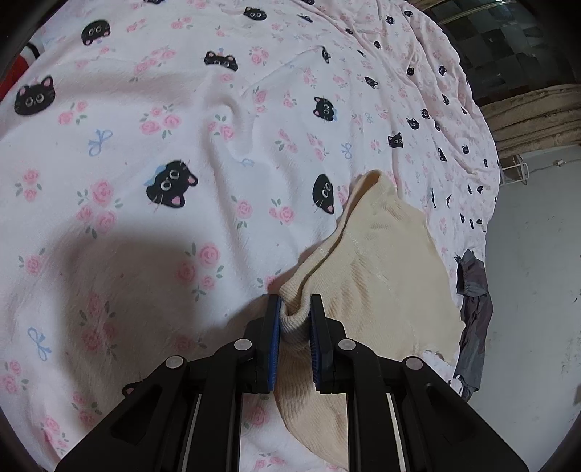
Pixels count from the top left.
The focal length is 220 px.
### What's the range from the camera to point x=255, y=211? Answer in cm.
From the lens, point x=255, y=211 is about 12.6 cm away.

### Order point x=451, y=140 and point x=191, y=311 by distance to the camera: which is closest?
Out of point x=451, y=140 and point x=191, y=311, closest to the camera is point x=191, y=311.

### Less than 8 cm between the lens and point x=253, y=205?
Nope

